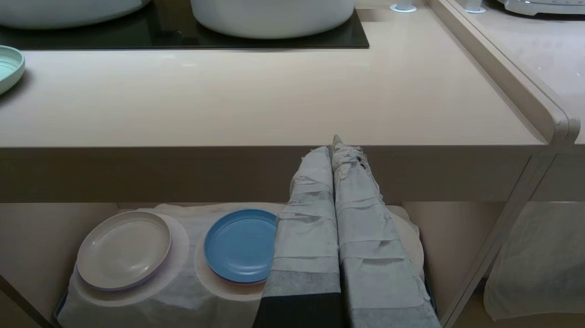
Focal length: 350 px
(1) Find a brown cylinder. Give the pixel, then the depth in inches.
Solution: I don't see any brown cylinder in this image.
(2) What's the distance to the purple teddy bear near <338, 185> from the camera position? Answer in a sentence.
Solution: I'd need a view that shows the purple teddy bear, and this one doesn't.
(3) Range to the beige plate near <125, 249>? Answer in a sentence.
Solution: The distance from the camera to the beige plate near <125, 249> comes out to 30.5 in.
